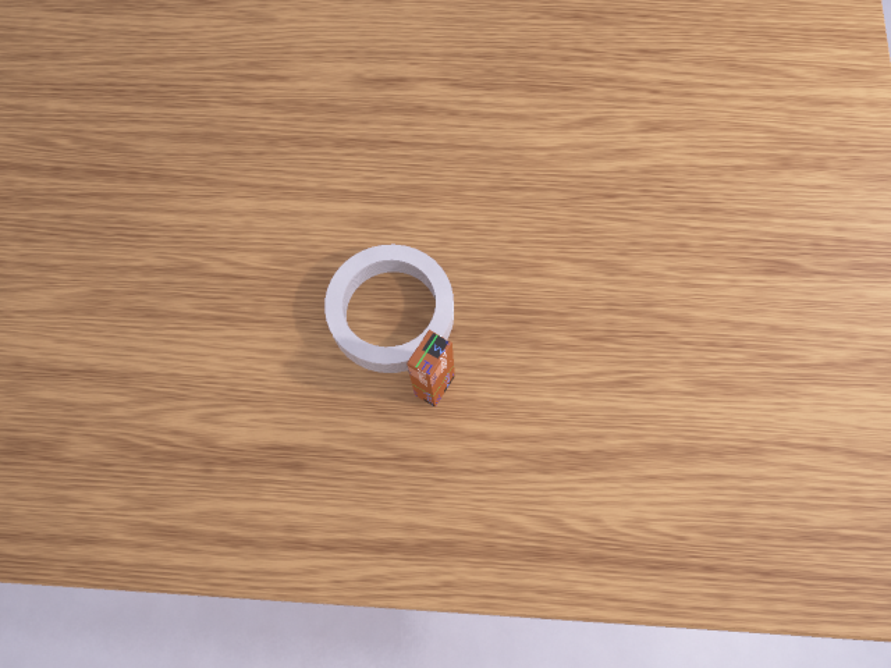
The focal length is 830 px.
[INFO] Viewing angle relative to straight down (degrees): 20
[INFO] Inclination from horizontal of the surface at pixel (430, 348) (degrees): 0
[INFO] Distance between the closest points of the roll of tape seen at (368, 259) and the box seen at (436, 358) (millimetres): 6
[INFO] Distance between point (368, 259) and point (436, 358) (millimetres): 136
